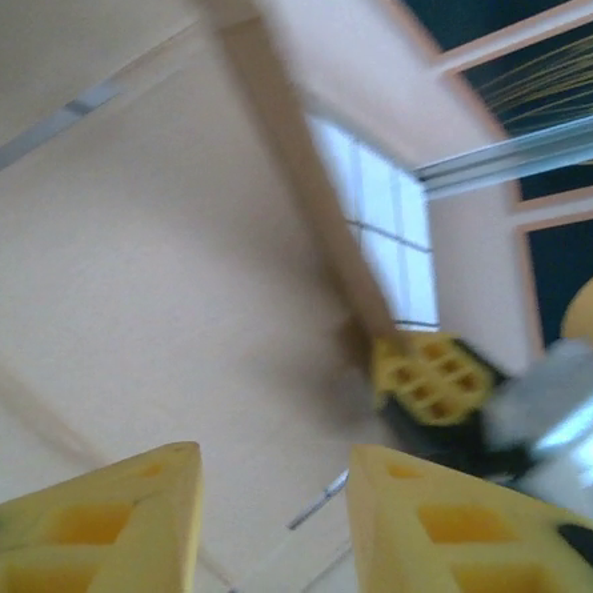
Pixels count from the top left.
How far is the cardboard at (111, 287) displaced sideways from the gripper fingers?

Measured sideways from the fingers, the position of the cardboard at (111, 287) is 9.1 centimetres to the left.

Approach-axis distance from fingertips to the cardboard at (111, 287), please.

Ignoring sideways offset, the cardboard at (111, 287) is ahead of the fingertips along the gripper's pointing direction by 19.8 centimetres.

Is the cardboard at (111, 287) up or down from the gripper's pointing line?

For pointing at the cardboard at (111, 287), the required vertical shift in the end effector's frame is down.

